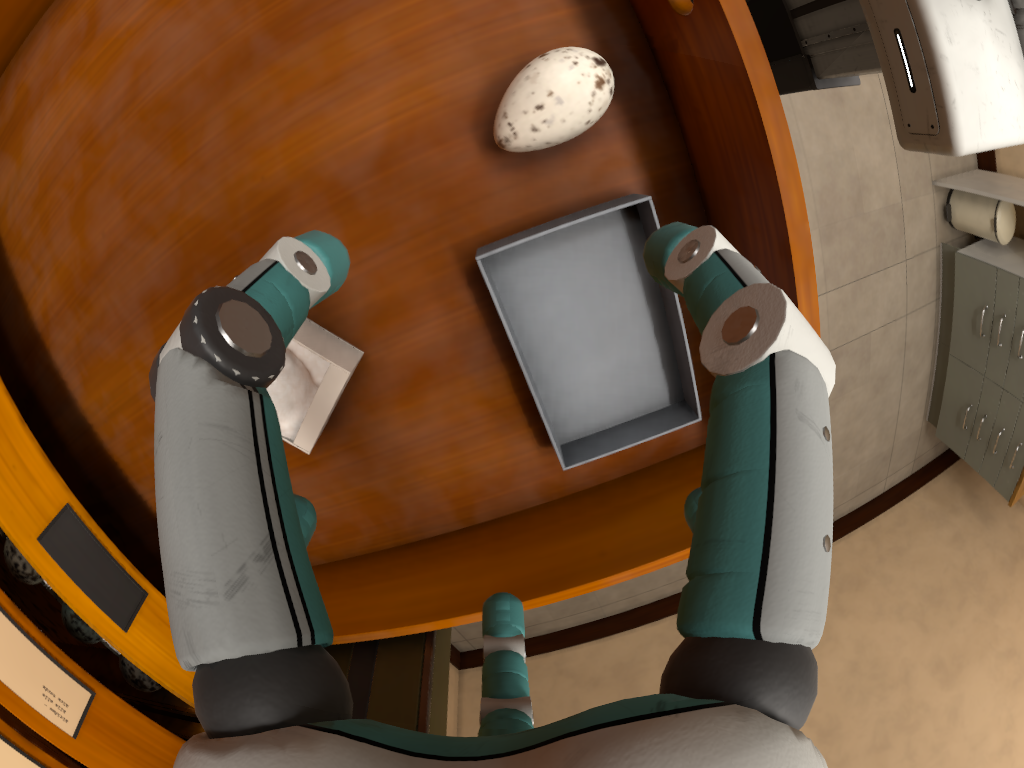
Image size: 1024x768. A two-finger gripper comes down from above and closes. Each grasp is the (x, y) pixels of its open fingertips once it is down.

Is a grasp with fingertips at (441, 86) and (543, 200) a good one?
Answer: No

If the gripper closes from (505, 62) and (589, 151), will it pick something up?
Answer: Yes

